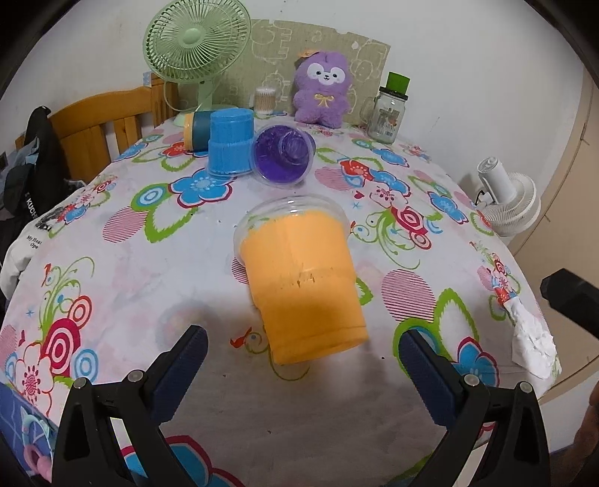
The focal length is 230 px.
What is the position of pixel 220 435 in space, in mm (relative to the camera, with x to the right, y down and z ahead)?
(-46, 99, 96)

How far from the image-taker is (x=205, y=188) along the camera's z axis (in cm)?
24.6

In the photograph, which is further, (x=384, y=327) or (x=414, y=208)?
(x=414, y=208)

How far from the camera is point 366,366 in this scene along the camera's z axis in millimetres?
139

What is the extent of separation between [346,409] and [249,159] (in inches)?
10.64

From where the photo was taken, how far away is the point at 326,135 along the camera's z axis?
1.462 feet

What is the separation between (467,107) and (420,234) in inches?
26.74

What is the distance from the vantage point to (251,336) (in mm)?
143

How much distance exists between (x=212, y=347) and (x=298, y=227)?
0.303ft

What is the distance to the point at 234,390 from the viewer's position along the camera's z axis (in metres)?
0.12

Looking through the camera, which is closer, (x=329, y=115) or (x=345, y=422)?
(x=345, y=422)

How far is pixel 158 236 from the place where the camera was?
0.613 ft

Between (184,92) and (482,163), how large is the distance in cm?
97.6

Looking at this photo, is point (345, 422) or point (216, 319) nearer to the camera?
point (345, 422)

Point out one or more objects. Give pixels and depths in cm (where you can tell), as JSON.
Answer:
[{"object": "blue cup", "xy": [229, 142], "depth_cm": 23.4}, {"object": "green fan", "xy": [197, 45]}, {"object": "purple cup", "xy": [283, 156], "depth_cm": 28.0}, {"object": "orange cup", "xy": [303, 285], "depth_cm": 11.1}]

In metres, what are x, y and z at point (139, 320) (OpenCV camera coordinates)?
(-0.117, 0.043, 0.132)

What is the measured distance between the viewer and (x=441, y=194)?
1.159 ft

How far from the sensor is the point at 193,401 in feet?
0.35
